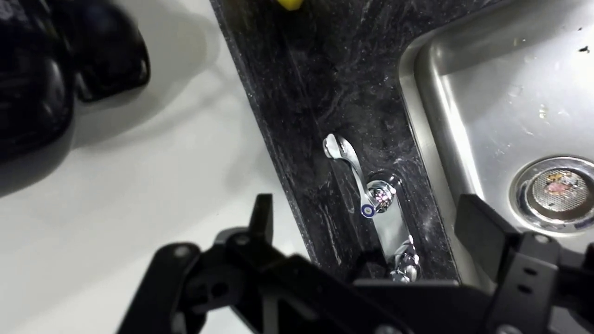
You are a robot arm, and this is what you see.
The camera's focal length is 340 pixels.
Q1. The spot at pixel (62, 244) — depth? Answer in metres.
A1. Maybe 0.212 m.

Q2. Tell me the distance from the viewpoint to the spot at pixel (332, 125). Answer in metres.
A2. The spot at pixel (332, 125) sits about 0.452 m away.

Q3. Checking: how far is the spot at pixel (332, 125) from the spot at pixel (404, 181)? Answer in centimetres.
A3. Estimated: 11.6 cm.

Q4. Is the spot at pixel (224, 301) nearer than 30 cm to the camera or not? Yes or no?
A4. Yes

